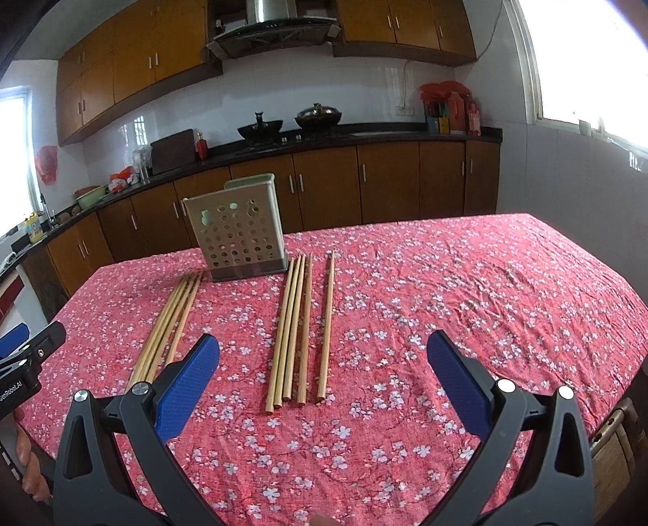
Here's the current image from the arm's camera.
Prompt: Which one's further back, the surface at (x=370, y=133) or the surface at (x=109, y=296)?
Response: the surface at (x=370, y=133)

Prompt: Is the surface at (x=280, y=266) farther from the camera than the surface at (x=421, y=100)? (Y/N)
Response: N

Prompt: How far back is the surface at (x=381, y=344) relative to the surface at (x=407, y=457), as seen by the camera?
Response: about 10.3 cm

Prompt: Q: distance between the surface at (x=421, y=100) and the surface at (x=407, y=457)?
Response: about 233.1 cm

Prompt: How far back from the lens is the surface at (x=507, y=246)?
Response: about 38.2 cm

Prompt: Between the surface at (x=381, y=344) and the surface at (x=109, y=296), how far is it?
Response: about 51.5 cm

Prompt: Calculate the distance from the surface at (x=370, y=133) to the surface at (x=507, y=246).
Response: about 175.2 cm

